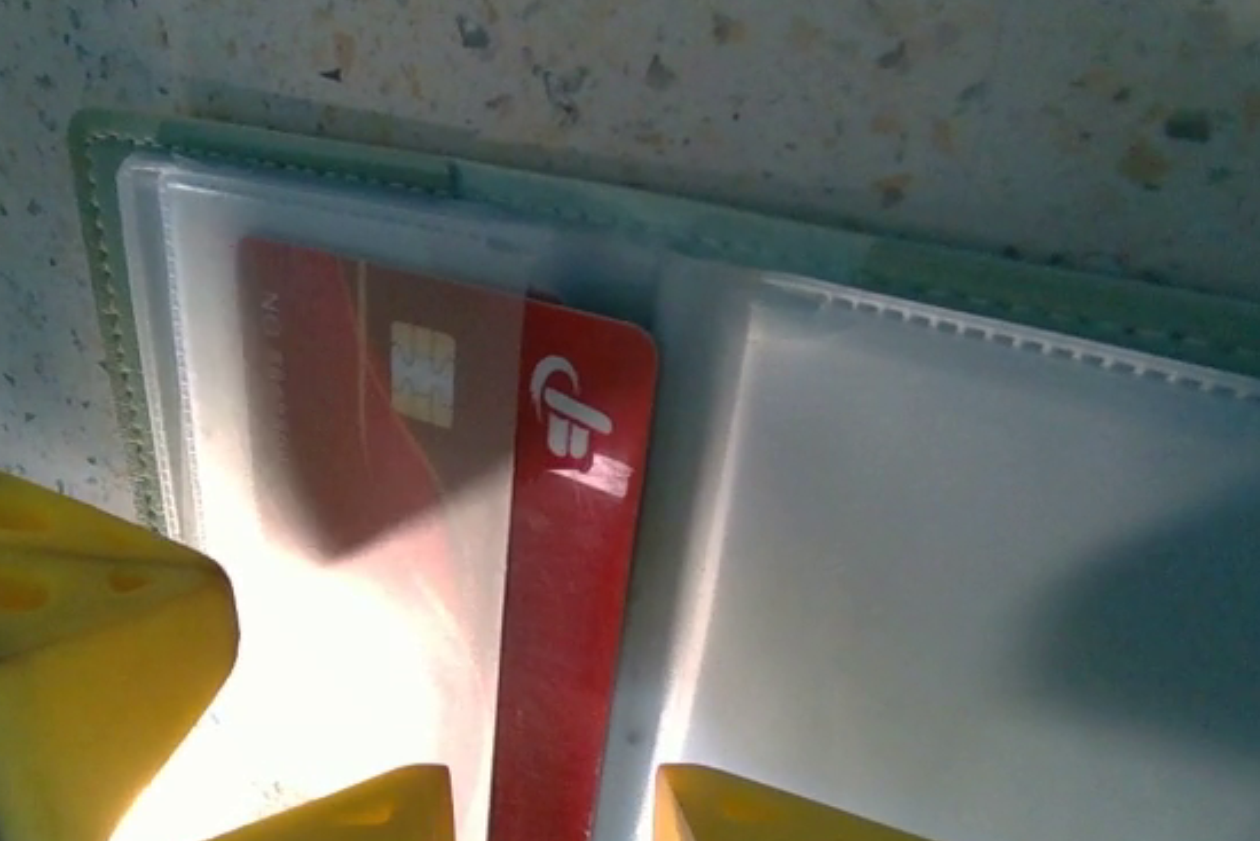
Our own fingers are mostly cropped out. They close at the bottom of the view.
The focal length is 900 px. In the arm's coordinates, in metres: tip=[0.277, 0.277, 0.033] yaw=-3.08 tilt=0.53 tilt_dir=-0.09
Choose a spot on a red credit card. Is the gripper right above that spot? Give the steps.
Red credit card: pixel (589, 370)
Where the gripper would land: (620, 726)
Error right in the picture ≈ -0.003 m
Error up in the picture ≈ 0.043 m
Picture right, in the arm's axes = (cos(yaw), sin(yaw)) = (cos(-3.08), sin(-3.08)) = (-0.998, -0.062)
Picture up, in the arm's axes = (-sin(yaw), cos(yaw)) = (0.062, -0.998)
Move = error right · picture right + error up · picture up = -0.003 · (-0.998, -0.062) + 0.043 · (0.062, -0.998) = (0.006, -0.043) m
Goal = tip + move = (0.277, 0.277) + (0.006, -0.043) = (0.283, 0.234) m
Distance to move = √(0.006² + (-0.043)²) = 0.043 m
Lined up (within 0.02 m)? 0.043 ≥ 0.02, so no
